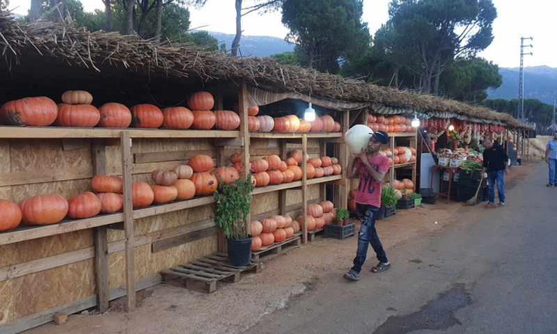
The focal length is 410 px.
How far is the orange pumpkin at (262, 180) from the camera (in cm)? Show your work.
Edges: (252, 175), (269, 175)
True size ≈ 30.0 cm
Size in pixels = 269 - 252 = 17 px
Depth = focal length × true size / size in pixels = 410 × 30.0 / 17 = 723.5 cm
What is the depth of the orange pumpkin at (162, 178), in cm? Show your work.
Edges: (150, 175), (177, 178)
True size ≈ 38.0 cm
Size in pixels = √((177 - 150)² + (178 - 175)²) = 27 px
Depth = focal length × true size / size in pixels = 410 × 38.0 / 27 = 577.0 cm
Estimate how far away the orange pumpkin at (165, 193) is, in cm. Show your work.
Edges: (153, 193), (177, 193)
True size ≈ 33.1 cm
Size in pixels = 177 - 153 = 24 px
Depth = focal length × true size / size in pixels = 410 × 33.1 / 24 = 565.5 cm
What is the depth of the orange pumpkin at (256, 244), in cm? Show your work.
Edges: (256, 236), (256, 251)
True size ≈ 26.5 cm
Size in pixels = 251 - 236 = 15 px
Depth = focal length × true size / size in pixels = 410 × 26.5 / 15 = 724.3 cm
